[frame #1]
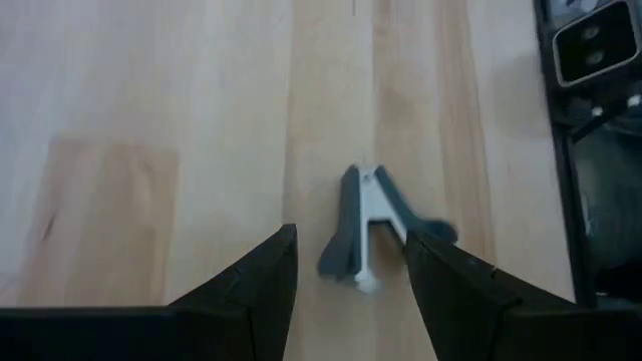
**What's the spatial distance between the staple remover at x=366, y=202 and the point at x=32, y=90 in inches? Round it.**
6

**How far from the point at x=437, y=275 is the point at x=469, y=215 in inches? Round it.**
6

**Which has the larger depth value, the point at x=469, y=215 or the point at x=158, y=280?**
point at x=469, y=215

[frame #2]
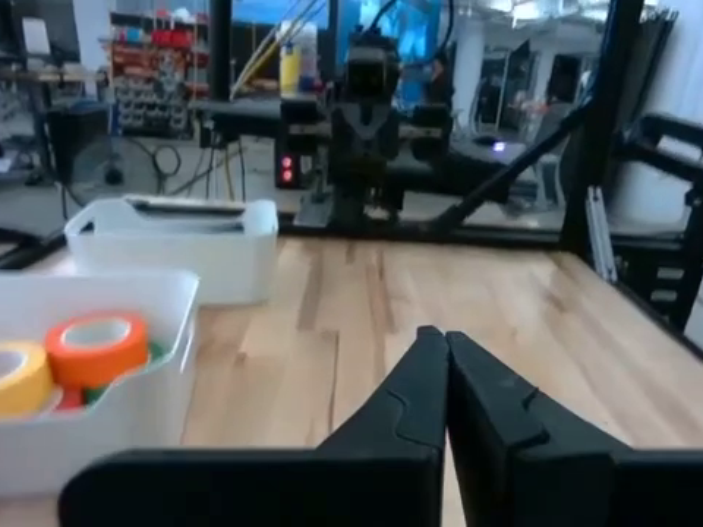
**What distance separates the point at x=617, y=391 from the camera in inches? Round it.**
15

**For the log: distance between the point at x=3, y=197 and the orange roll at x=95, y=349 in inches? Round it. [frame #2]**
136

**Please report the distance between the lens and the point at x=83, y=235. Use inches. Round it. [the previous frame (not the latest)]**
5

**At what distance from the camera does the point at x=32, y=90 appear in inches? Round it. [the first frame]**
5

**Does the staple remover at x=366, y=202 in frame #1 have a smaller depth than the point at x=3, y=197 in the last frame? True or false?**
true

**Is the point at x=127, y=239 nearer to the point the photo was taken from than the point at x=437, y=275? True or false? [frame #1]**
false

